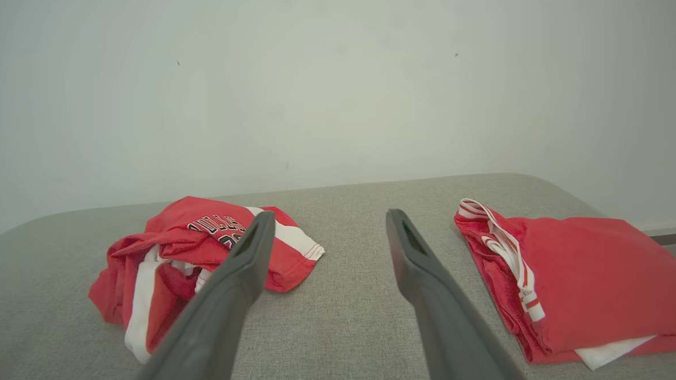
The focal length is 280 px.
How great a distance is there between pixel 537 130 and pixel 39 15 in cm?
108.8

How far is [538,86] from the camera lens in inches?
23.04

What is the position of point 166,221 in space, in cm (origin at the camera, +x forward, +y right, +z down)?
(25.5, -15.8, 2.9)

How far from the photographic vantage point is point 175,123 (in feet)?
2.095

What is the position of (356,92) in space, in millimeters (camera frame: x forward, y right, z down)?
(603, 39, -205)

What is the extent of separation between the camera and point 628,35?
21.36 inches

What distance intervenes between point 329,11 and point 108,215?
555 millimetres

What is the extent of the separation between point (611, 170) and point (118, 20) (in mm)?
1135

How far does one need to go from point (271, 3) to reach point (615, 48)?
692mm

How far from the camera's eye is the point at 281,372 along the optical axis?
202 millimetres

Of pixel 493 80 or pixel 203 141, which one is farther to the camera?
pixel 203 141

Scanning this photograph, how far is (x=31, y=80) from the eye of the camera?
61.4 cm

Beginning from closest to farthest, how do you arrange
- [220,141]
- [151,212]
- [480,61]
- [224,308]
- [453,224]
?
[224,308], [453,224], [151,212], [480,61], [220,141]

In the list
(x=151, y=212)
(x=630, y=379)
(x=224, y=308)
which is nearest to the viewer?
(x=224, y=308)

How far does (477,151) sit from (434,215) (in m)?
0.349

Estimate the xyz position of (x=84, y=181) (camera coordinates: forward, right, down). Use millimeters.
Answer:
(697, -644, -23)

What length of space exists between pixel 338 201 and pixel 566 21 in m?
0.573

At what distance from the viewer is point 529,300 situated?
0.637 ft

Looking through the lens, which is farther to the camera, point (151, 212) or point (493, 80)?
point (493, 80)

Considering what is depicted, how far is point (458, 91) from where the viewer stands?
1.954ft

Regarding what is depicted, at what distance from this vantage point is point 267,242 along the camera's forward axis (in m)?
0.095

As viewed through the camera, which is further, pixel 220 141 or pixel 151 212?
pixel 220 141

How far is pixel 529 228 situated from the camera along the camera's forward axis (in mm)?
284
